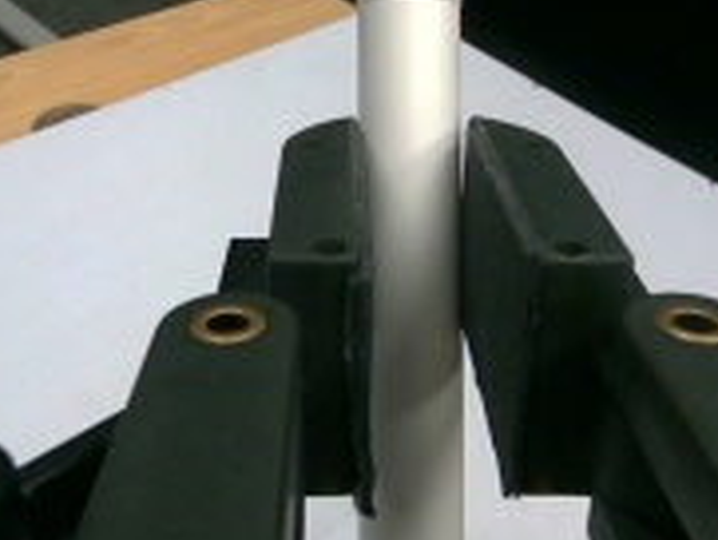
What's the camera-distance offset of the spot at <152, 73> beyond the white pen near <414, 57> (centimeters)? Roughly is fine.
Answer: 43 centimeters.
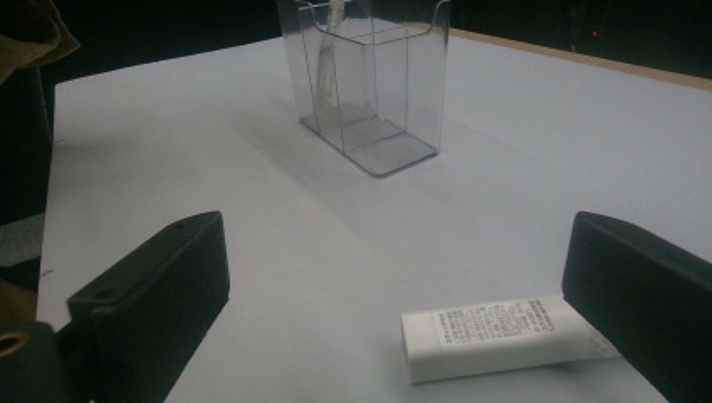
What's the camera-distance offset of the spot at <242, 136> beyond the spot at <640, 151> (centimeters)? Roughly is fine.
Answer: 6 centimeters.
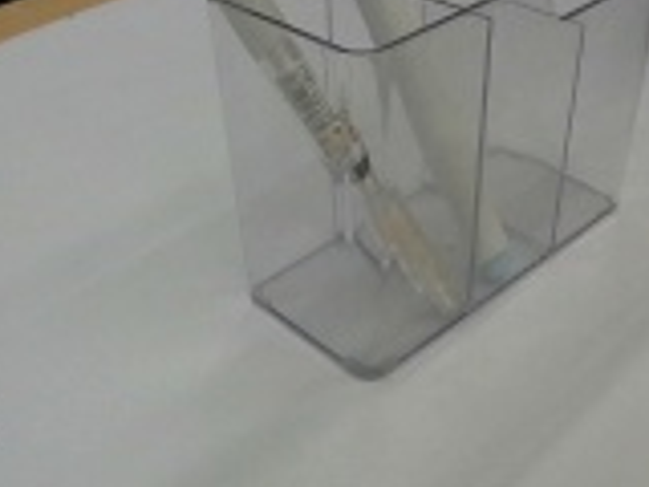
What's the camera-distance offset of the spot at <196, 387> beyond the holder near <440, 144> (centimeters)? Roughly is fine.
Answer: 3 centimeters.
